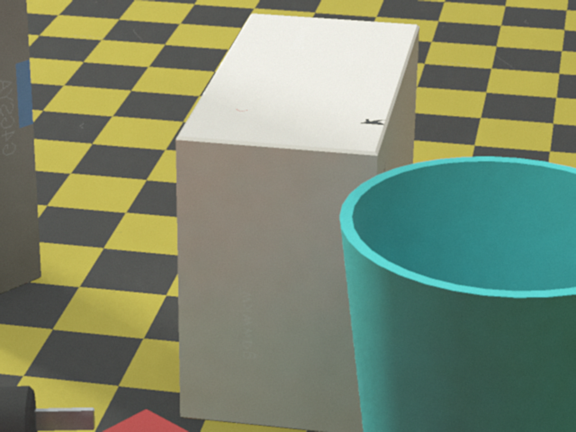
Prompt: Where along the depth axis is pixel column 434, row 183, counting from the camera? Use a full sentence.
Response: The camera is separated from pixel column 434, row 183 by 45.9 centimeters.

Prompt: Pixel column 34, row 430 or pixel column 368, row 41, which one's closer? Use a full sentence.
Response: Of pixel column 368, row 41 and pixel column 34, row 430, nearest the camera position is pixel column 34, row 430.

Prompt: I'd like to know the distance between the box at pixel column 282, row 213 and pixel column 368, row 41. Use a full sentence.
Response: The 3D distance between the box at pixel column 282, row 213 and pixel column 368, row 41 comes to 9.2 centimeters.

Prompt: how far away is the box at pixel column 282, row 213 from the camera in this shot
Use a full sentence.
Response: In this image, the depth of the box at pixel column 282, row 213 is roughly 48.9 centimeters.

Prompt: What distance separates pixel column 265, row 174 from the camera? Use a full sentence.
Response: Pixel column 265, row 174 has a depth from the camera of 48.4 centimeters.

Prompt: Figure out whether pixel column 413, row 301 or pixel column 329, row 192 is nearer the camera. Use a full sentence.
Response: Weighing pixel column 329, row 192 against pixel column 413, row 301 for camera distance, the nearer is pixel column 413, row 301.

